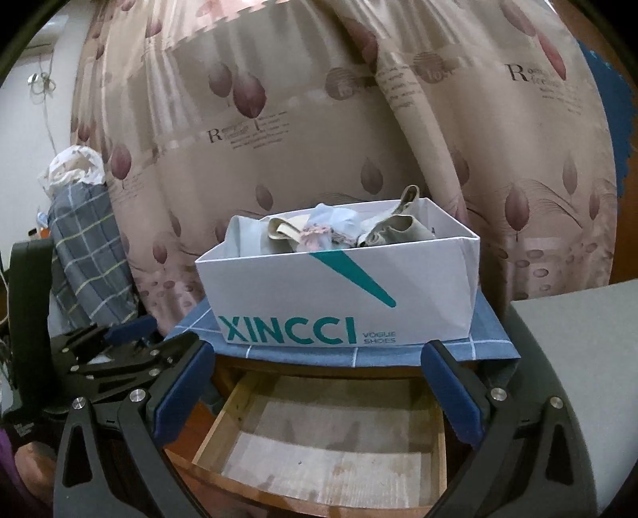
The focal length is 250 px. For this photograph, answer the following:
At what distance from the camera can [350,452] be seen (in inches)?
12.63

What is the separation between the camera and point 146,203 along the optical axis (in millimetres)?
640

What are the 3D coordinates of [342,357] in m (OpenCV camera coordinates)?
(0.027, 0.091, 0.247)

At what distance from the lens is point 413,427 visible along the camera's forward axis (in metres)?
0.334

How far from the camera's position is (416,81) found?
287 mm

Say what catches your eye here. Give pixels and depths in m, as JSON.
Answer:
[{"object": "open drawer", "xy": [331, 442], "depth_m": 0.345}, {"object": "white box", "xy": [339, 295], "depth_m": 0.225}]

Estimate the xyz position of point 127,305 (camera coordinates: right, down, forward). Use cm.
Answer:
(-79.2, 14.3, 79.3)

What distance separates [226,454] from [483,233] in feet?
2.273

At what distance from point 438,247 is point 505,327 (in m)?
0.262

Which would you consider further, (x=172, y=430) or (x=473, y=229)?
(x=473, y=229)

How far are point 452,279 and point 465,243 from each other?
34mm

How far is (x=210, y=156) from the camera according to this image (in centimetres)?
58.8

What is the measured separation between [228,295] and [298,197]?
1.386 ft

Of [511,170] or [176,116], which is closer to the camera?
[511,170]

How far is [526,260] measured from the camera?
1.240 feet

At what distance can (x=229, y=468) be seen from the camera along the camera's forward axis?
30.6 cm

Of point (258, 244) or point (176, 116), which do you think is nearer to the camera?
point (258, 244)

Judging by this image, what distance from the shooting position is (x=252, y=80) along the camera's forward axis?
455 millimetres
